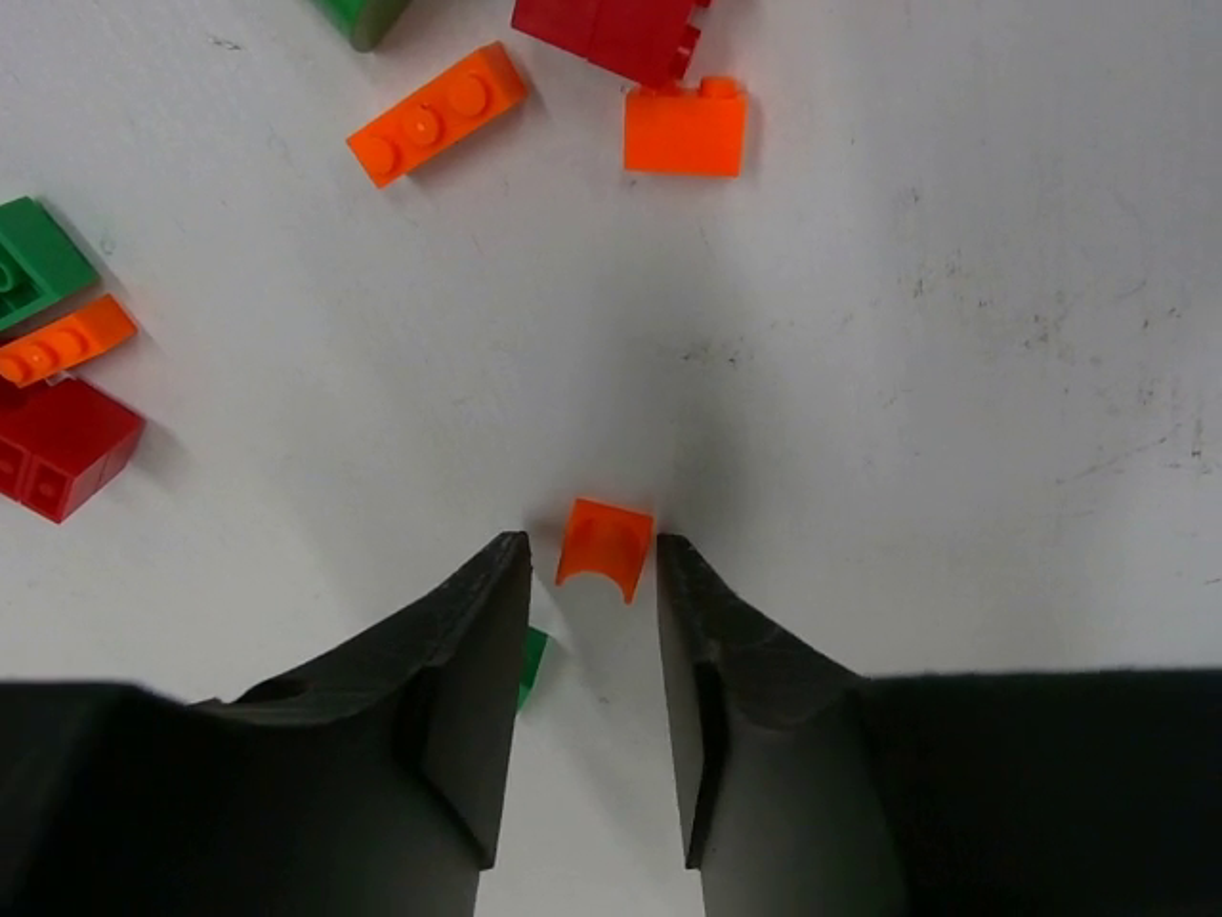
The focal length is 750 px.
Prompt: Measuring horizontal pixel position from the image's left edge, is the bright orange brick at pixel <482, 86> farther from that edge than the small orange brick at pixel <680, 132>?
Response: no

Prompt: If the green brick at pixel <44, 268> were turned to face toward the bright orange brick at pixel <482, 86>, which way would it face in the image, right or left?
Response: right

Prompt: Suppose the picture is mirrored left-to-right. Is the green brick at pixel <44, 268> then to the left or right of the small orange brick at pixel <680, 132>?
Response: right

